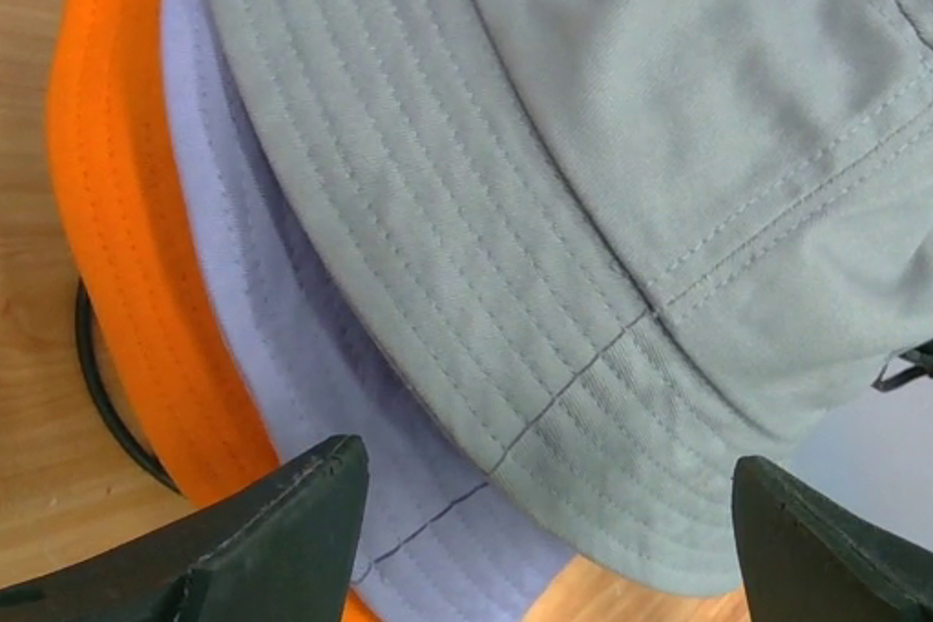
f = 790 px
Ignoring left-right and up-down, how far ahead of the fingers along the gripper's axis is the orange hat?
7.1 centimeters.
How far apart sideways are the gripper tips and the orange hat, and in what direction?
Left by 10.2 centimeters.
